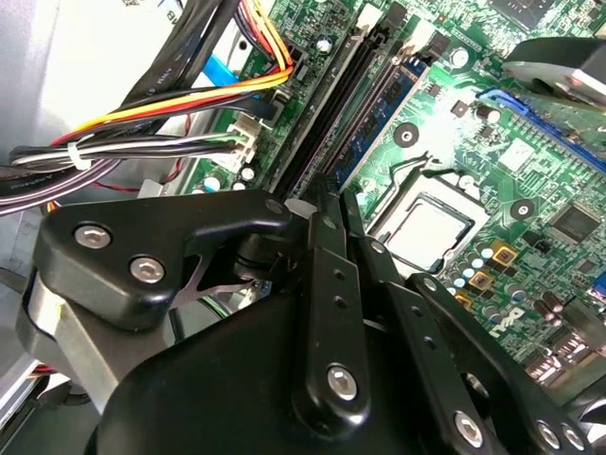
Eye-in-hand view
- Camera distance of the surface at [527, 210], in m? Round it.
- 0.19 m
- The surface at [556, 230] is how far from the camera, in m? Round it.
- 0.20 m
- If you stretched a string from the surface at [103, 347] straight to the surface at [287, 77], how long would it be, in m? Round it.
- 0.11 m
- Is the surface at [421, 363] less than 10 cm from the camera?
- yes
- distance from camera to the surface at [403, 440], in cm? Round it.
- 7 cm
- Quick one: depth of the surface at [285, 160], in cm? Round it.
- 17 cm
